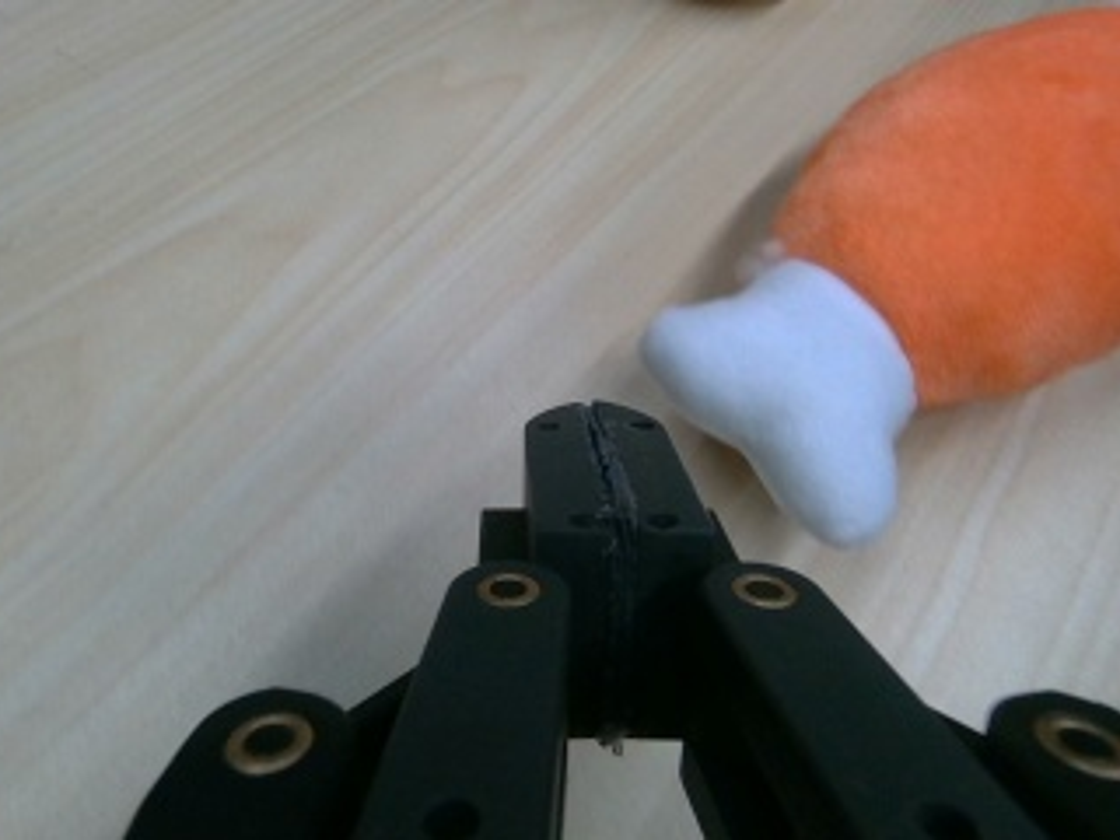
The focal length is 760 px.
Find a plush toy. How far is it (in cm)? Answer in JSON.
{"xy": [1013, 201], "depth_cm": 13.8}
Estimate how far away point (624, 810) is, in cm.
12.9
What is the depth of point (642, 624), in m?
0.08
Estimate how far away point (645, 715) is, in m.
0.08
